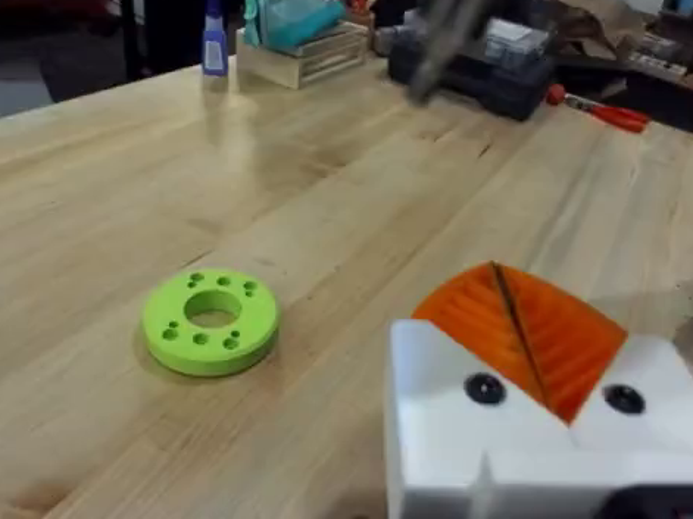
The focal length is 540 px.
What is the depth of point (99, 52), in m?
2.83
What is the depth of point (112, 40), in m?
2.99
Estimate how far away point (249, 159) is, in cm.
57.9
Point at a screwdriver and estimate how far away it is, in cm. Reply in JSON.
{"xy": [626, 119], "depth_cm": 82.3}
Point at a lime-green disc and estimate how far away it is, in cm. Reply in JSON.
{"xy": [200, 350], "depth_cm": 33.3}
